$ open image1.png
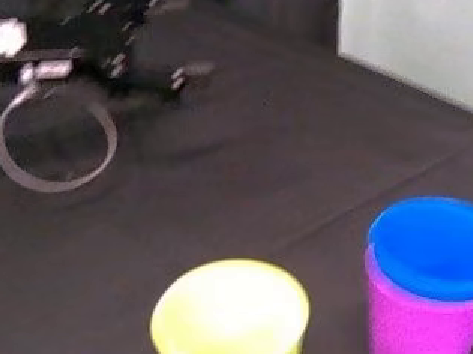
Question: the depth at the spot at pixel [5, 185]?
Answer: around 49.2 cm

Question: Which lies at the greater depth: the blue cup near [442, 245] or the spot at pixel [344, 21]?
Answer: the spot at pixel [344, 21]

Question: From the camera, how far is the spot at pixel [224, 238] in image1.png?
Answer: around 42.0 cm

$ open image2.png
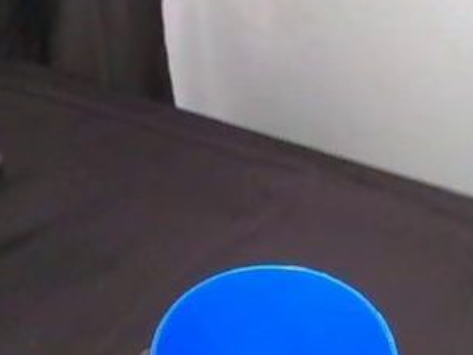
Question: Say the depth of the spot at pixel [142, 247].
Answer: around 47.0 cm

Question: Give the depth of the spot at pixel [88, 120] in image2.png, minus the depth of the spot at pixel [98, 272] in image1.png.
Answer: 28.4 cm

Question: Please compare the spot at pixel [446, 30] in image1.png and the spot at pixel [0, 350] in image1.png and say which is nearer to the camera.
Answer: the spot at pixel [0, 350] in image1.png

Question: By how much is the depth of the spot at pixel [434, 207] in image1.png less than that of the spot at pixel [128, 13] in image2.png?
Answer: 64.2 cm

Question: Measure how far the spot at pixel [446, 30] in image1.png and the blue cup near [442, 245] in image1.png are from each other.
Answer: around 68.3 cm

